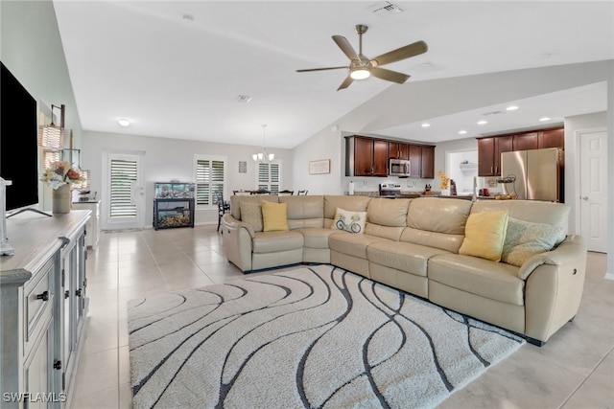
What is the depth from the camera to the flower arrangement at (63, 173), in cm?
216.0
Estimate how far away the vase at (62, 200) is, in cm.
222.9
